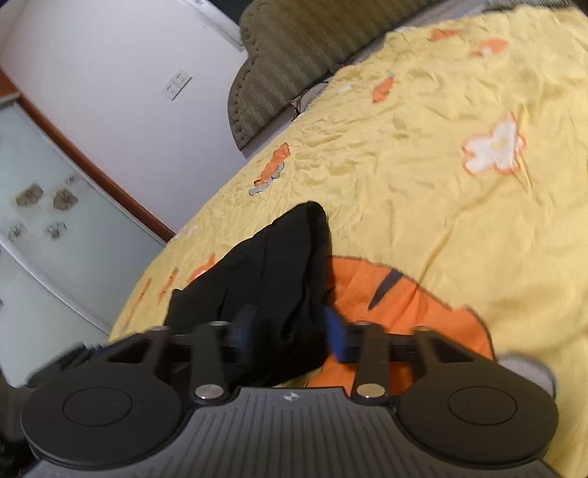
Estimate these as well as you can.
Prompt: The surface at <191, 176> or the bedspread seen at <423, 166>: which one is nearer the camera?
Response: bedspread seen at <423, 166>

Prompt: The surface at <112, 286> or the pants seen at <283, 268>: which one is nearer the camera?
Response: pants seen at <283, 268>

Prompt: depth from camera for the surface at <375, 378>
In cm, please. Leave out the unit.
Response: 6.2

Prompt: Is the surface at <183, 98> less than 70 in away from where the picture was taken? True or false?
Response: True.

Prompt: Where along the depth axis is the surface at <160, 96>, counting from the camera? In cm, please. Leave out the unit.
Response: 123.7

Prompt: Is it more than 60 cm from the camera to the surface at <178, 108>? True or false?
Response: True.

